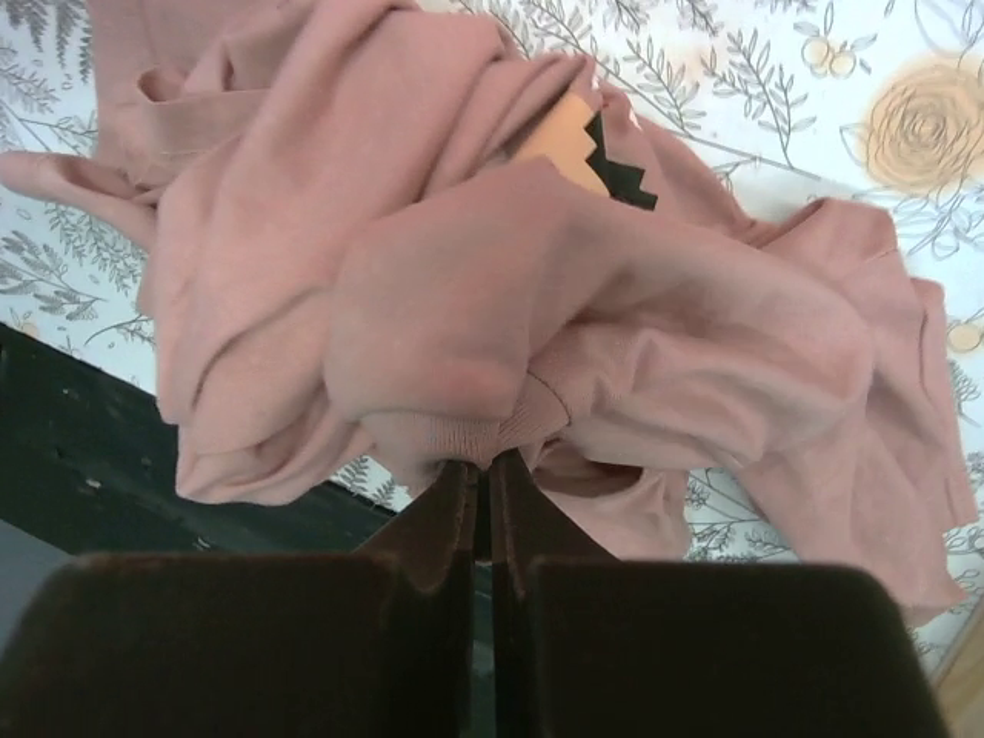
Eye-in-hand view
Find the left/right offset of the fabric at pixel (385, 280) relative to the tips of the gripper. Give it in cm.
2.3 cm left to line up with the fabric.
Tell me the along-axis distance from the gripper's tips to the fabric. Give it in cm.
2.2 cm forward.
